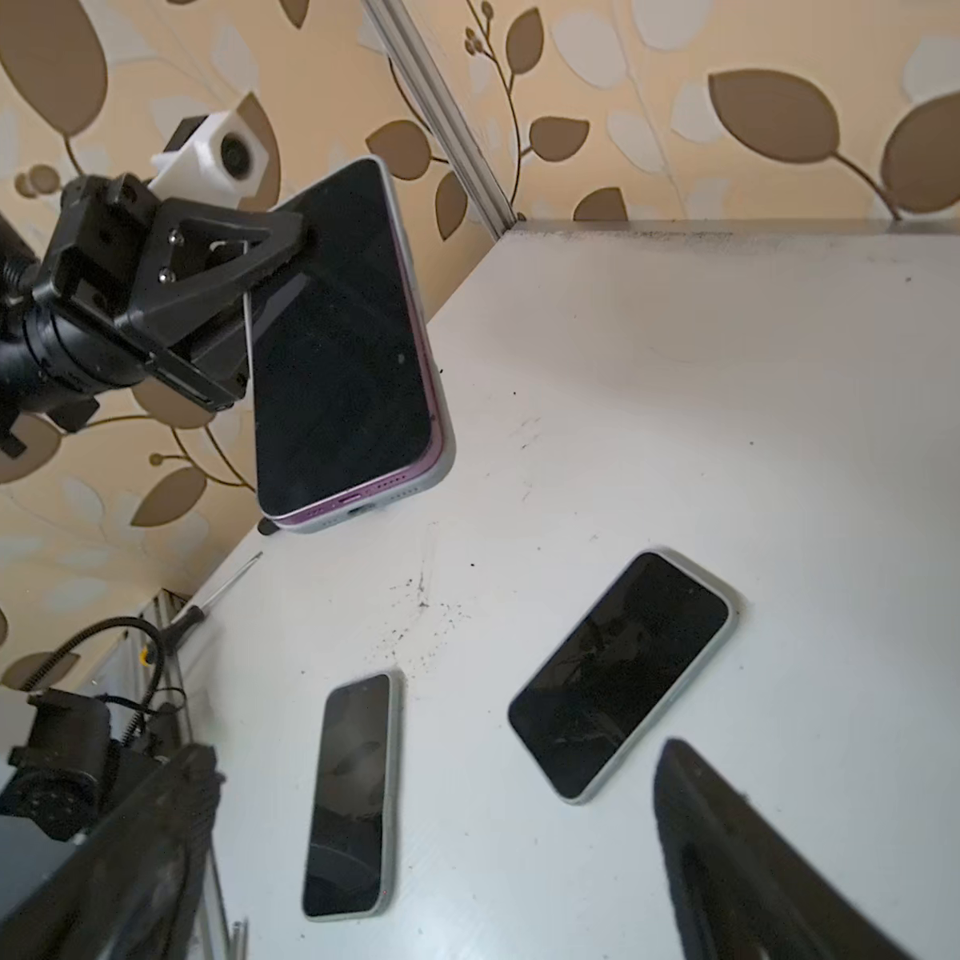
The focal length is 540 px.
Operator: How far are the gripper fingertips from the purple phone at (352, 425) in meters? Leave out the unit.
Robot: 0.114
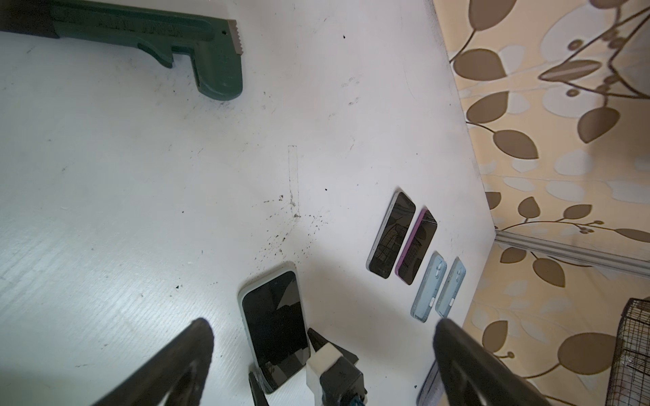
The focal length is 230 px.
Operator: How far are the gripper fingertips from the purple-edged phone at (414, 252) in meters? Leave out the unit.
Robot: 0.427
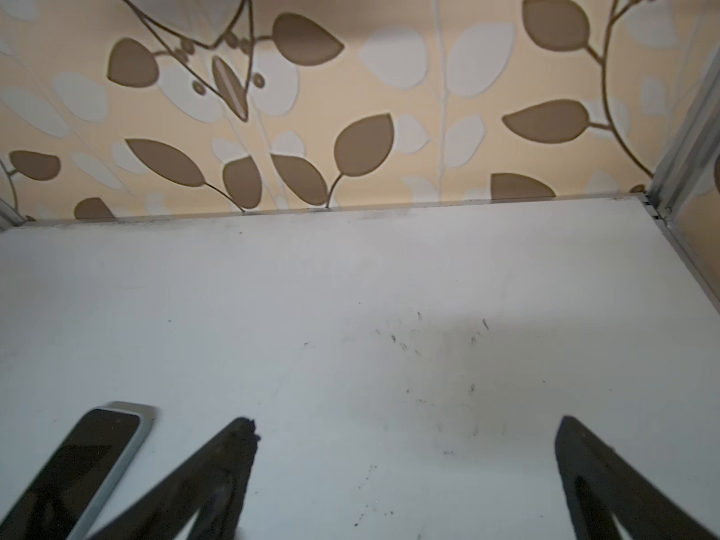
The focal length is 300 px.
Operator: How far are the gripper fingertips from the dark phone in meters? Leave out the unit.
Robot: 0.352
